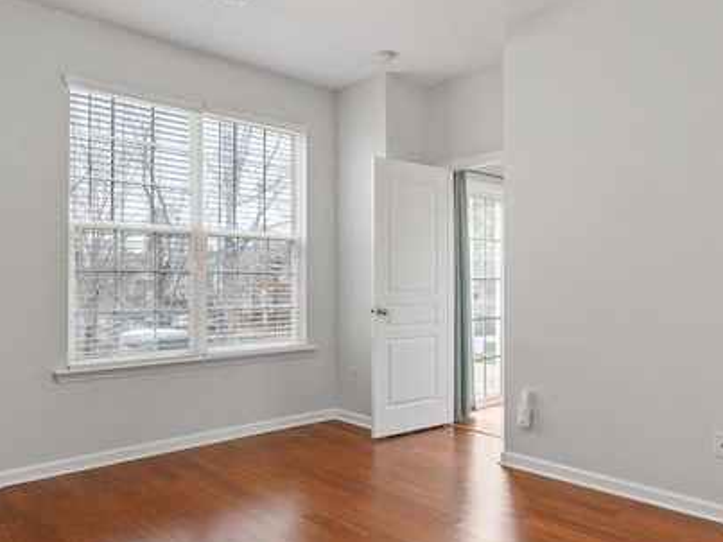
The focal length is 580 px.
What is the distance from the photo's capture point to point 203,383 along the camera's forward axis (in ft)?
13.4

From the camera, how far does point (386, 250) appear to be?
4.37 meters

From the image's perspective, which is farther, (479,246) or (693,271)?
(479,246)

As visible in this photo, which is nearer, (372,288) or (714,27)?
(714,27)

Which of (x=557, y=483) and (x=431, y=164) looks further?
(x=431, y=164)

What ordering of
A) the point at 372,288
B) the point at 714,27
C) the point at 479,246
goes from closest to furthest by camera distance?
the point at 714,27, the point at 372,288, the point at 479,246

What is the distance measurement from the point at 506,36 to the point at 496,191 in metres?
1.98

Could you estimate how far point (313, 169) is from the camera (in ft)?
15.8

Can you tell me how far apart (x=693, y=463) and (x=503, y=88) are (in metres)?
2.59

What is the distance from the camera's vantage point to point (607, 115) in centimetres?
332

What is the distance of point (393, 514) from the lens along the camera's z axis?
2.84m

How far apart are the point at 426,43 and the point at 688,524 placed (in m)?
3.25

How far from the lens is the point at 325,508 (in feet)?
9.51

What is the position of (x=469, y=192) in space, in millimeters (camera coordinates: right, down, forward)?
(968, -700, 5346)

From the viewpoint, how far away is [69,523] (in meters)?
2.69

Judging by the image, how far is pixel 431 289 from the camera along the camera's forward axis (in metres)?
4.67

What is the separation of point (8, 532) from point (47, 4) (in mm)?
2909

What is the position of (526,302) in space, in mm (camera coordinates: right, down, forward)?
(1020, 198, 3656)

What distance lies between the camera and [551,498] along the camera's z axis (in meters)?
3.10

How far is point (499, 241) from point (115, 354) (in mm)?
3728

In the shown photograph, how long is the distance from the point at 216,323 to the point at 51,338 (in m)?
1.13

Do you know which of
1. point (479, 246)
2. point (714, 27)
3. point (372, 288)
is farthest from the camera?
point (479, 246)

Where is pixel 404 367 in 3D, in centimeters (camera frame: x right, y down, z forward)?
(32, 73, 444)
